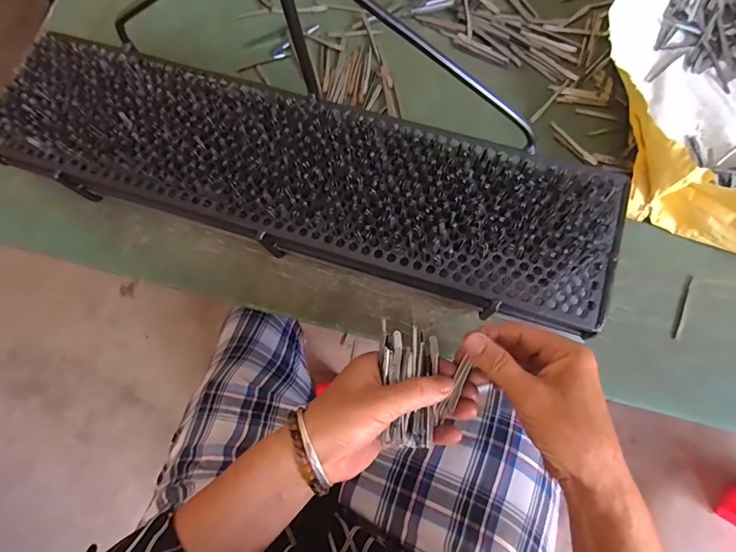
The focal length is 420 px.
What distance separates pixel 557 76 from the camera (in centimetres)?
46.4

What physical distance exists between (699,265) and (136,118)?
1.851ft

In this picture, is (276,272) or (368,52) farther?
(368,52)

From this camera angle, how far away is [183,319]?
1.073 meters

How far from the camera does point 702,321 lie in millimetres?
382

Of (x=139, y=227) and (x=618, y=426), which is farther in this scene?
(x=618, y=426)

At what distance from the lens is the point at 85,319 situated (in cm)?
110.2

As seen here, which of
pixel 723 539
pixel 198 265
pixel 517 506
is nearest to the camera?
pixel 517 506

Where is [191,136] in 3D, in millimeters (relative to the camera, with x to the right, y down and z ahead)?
(-163, -129, 394)

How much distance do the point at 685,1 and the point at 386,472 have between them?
627 millimetres

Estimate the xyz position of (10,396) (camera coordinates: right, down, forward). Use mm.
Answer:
(-900, 303, 1097)

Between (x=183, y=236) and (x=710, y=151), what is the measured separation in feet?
1.813

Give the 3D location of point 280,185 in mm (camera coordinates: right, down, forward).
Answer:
(-78, -81, 377)

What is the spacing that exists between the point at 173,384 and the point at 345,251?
2.846 ft

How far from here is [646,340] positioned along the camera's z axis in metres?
0.388

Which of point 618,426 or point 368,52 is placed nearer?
point 368,52

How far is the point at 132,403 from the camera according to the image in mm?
1064

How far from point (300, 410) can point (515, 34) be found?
0.477 metres

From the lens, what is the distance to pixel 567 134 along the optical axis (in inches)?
17.48

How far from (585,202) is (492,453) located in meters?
0.257

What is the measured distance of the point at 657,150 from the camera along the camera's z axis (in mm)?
369

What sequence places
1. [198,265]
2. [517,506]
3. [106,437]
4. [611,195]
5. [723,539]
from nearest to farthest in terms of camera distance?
[611,195]
[517,506]
[198,265]
[723,539]
[106,437]

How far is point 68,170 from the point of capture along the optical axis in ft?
1.373
